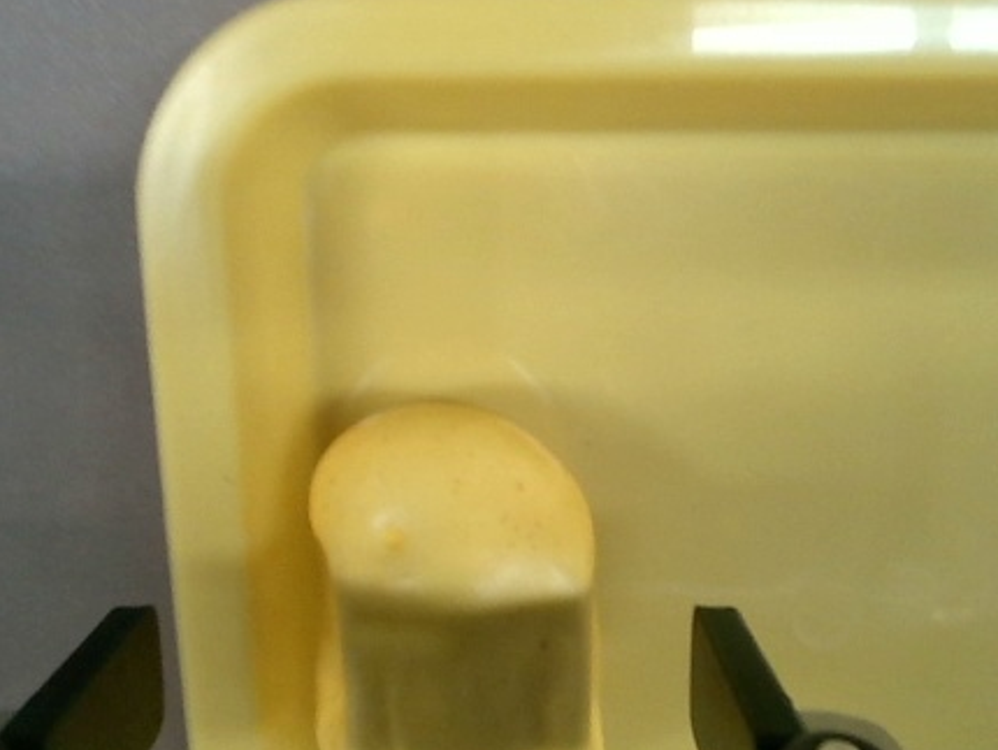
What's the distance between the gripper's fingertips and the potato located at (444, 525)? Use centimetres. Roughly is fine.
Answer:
3
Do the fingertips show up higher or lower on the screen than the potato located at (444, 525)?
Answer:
lower
